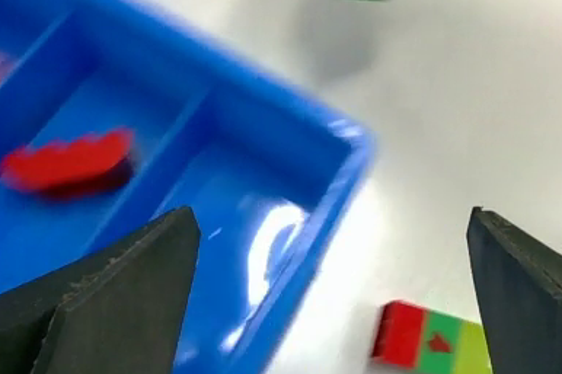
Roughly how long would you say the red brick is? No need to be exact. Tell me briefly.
Taking its longest dimension, the red brick measures about 77 millimetres.
